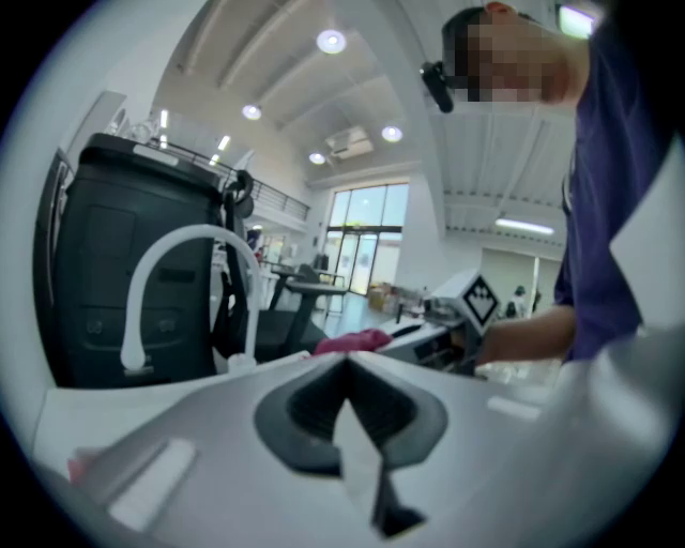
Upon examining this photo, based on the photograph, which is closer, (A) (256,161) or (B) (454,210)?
(B) (454,210)

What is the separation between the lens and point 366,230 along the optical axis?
18.440 feet

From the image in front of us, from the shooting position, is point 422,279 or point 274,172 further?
point 274,172

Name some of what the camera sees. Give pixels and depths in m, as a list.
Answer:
- held pink towel (353,343): 0.177 m

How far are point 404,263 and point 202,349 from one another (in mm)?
4712

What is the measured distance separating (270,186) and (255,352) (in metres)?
6.269

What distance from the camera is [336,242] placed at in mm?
6187

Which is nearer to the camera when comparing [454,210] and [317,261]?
[454,210]

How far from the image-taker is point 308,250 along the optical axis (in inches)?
257.83

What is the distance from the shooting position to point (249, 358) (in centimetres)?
27.0

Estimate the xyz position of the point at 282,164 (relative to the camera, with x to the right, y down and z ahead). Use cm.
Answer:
(-236.4, -430.8, 514.3)

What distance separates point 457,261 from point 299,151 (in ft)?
22.767

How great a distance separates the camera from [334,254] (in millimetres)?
6178

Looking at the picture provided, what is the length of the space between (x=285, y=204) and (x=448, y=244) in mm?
5852

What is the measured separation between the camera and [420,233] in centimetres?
434.0

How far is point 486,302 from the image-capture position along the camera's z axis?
0.162 meters

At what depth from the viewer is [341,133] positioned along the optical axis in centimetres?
401.0

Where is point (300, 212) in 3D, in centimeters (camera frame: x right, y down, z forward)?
(-188.5, -279.1, 645.4)
